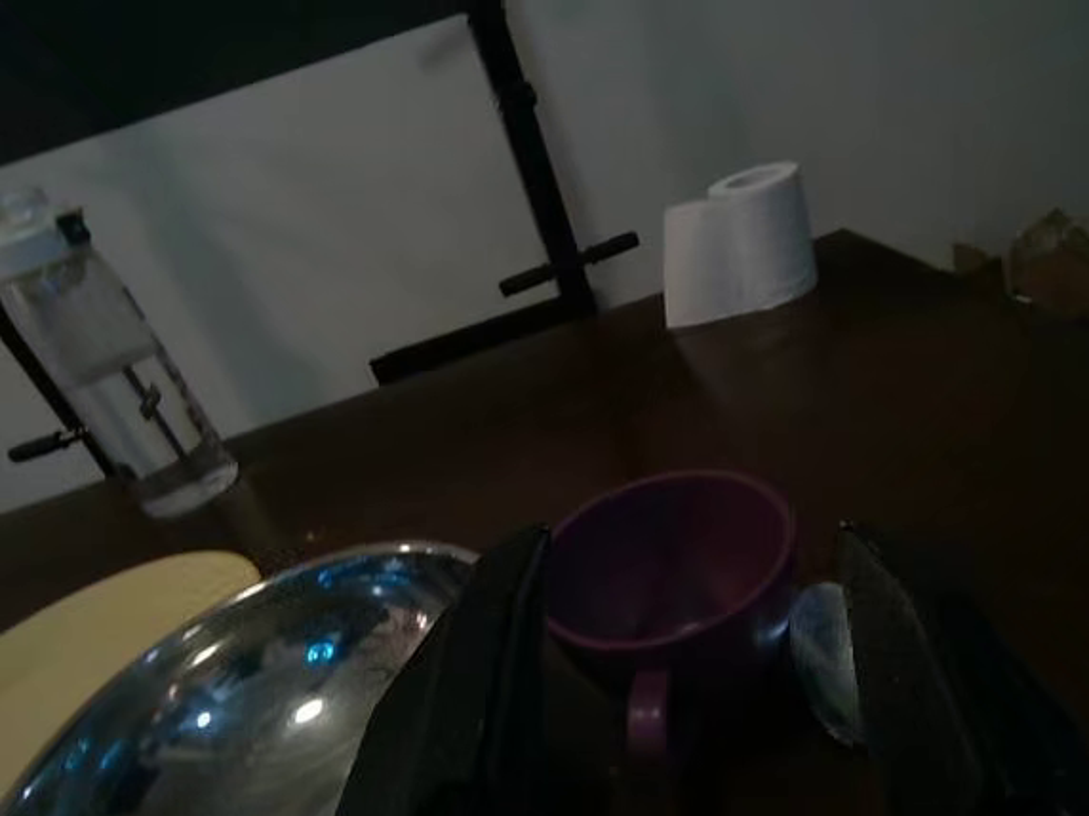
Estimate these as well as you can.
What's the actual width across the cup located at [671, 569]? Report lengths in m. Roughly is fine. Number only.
0.08
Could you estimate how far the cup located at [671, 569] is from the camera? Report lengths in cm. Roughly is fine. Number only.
30
